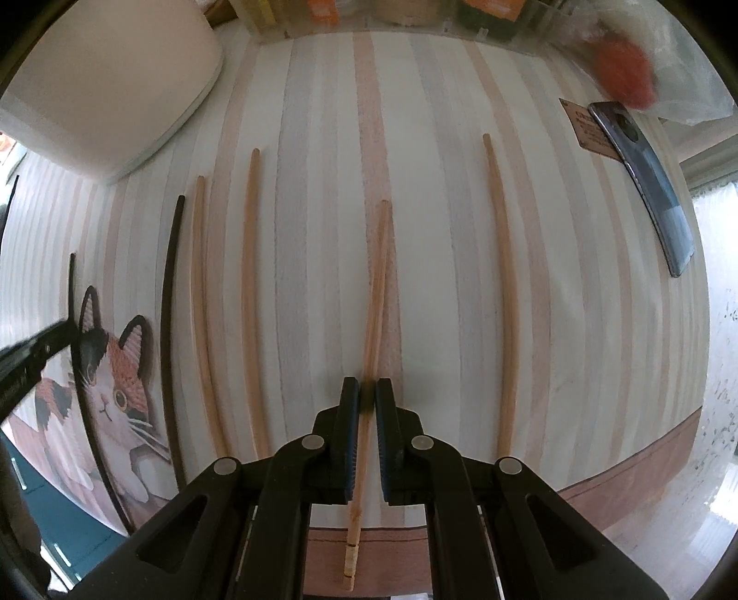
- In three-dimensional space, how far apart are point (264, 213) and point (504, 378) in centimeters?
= 14.4
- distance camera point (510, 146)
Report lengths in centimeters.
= 12.2
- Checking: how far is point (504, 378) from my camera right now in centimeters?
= 12.6
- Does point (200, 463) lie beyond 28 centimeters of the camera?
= no
